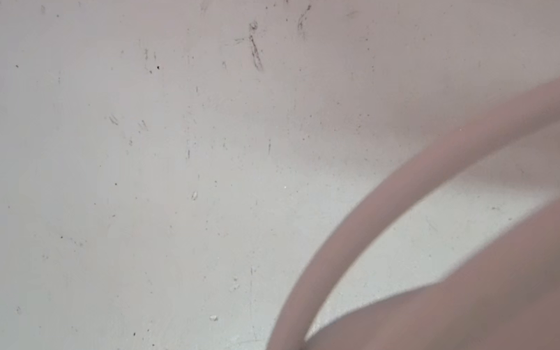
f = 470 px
Find the depth of the spot at 57,105. 0.260 meters or so.
The spot at 91,38: less than 0.4 meters from camera? True or false? true
Can you tell if the spot at 409,154 is more than 0.1 meters away from the camera? True or false? true
The spot at 373,58 is how far from the camera? The depth is 0.225 meters.
Along the viewing direction, how far away is the spot at 367,109? 0.229 meters or so.
What's the z-distance of the spot at 242,314 from the camera? 0.258 meters.
From this vantage point, how far off is the spot at 122,187? It's roughly 0.260 meters from the lens.
